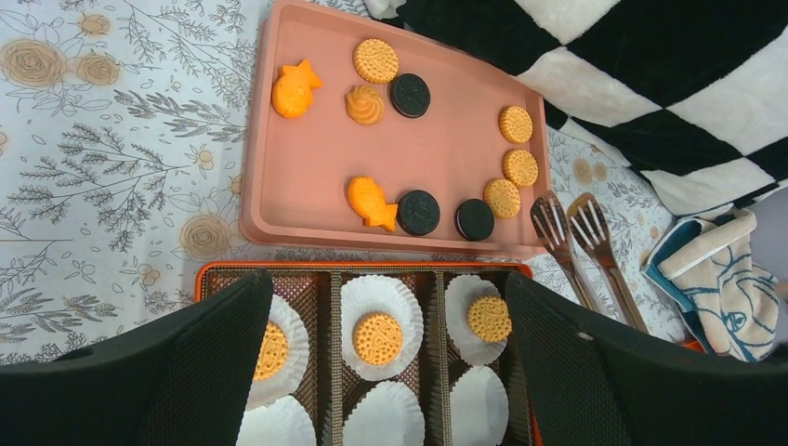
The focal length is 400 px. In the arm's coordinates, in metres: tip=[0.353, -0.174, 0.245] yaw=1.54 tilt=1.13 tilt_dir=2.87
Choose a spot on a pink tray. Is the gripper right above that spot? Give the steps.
Pink tray: at (308, 167)
Where the gripper would land: (276, 294)
Gap right in the picture ≈ 0.020 m
Gap up in the picture ≈ 0.117 m
Picture right, in the arm's axes = (cos(yaw), sin(yaw)) = (cos(1.54), sin(1.54)) = (0.031, 1.000)
Picture up, in the arm's axes = (-sin(yaw), cos(yaw)) = (-1.000, 0.031)
Move = gap right * picture right + gap up * picture up = 0.020 * (0.031, 1.000) + 0.117 * (-1.000, 0.031) = (-0.116, 0.024) m
Target = tip + move = (0.353, -0.174) + (-0.116, 0.024) = (0.237, -0.150) m
Distance to move = sqrt((-0.116)^2 + 0.024^2) = 0.118 m
Lined up (within 0.02 m)? 0.118 >= 0.02, so no
